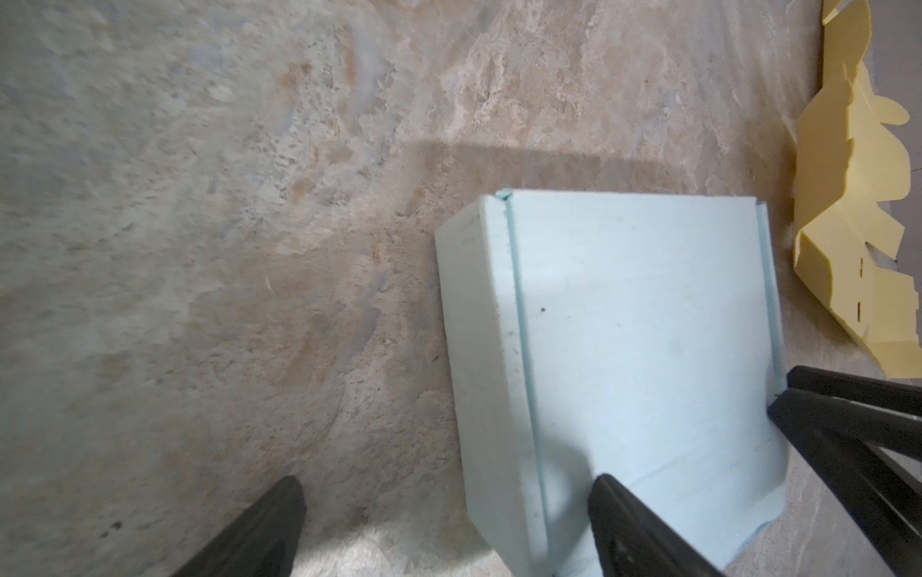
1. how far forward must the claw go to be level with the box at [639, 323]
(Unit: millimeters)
Roughly 34 mm.
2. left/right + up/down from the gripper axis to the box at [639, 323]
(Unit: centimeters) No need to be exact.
It's 7 cm to the right and 3 cm up.
